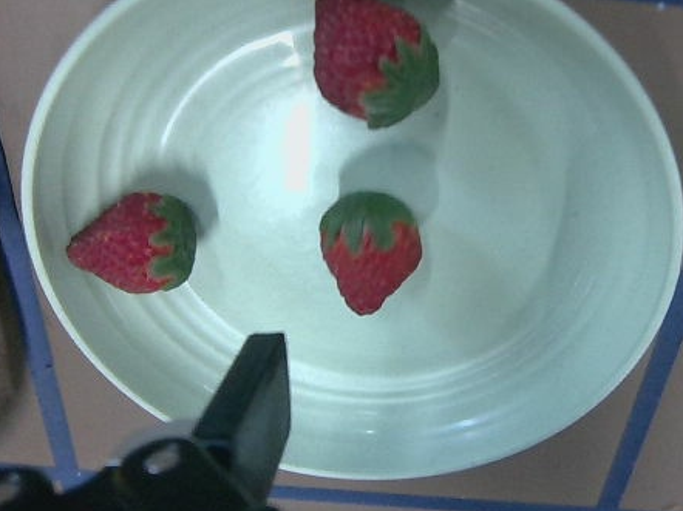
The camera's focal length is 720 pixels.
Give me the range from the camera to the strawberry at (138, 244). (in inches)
Approx. 8.3 inches.
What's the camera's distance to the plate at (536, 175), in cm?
Approx. 22.4 centimetres.
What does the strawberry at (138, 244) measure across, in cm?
Approx. 3.1 centimetres.
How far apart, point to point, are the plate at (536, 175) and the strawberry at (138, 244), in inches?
Approx. 4.7 inches.
